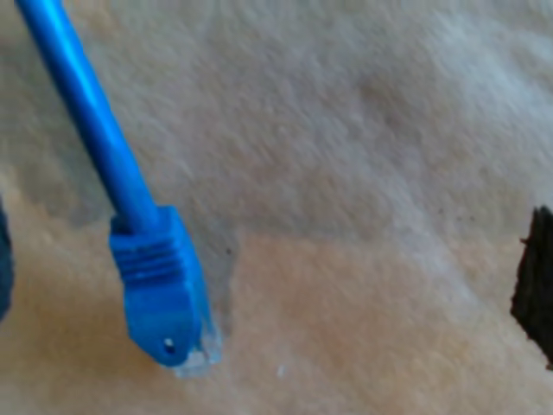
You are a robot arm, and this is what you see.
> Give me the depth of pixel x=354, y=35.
0.100 metres.
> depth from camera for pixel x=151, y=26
0.097 metres.
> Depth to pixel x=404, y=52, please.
0.101 metres.
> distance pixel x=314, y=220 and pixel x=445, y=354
0.044 metres.
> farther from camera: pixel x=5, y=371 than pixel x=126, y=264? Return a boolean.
True
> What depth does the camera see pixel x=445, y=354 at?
0.120 metres.
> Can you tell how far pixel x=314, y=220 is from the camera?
0.110 metres.
